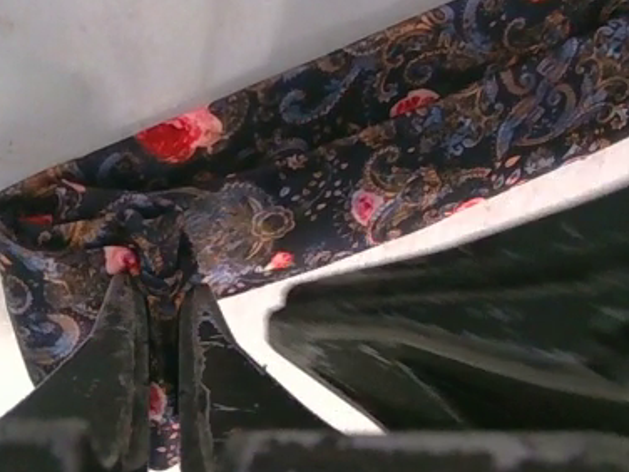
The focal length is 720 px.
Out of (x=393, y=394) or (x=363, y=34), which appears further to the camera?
(x=363, y=34)

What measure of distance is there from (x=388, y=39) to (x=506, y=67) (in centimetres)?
2.8

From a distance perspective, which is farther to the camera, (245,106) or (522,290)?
(245,106)

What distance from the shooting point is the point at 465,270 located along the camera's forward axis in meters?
0.124

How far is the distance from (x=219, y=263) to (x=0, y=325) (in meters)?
0.055

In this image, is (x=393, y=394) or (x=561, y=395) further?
(x=393, y=394)

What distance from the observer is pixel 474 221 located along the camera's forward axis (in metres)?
0.198

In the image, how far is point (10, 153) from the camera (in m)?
0.144

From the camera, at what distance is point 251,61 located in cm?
15.6

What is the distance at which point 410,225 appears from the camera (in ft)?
0.588

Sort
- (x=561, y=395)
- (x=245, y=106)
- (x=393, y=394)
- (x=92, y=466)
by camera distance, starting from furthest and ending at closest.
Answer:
(x=245, y=106)
(x=393, y=394)
(x=561, y=395)
(x=92, y=466)

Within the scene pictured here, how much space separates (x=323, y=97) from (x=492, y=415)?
0.077 meters

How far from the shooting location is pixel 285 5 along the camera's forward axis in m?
0.153

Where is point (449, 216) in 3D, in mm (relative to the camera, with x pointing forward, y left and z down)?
(182, -31, -5)

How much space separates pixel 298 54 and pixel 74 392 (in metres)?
0.099

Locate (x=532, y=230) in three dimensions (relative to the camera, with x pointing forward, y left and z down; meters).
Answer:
(0.119, -0.033, -0.001)

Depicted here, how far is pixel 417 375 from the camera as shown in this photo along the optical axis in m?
0.125

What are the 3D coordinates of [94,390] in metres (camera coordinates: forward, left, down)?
(0.084, 0.027, 0.019)

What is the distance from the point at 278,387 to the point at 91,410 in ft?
0.077

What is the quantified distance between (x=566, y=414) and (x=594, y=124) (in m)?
0.102

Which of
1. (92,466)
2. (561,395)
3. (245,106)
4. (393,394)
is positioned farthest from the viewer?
(245,106)

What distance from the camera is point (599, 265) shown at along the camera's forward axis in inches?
4.23

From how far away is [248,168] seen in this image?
16.4 cm
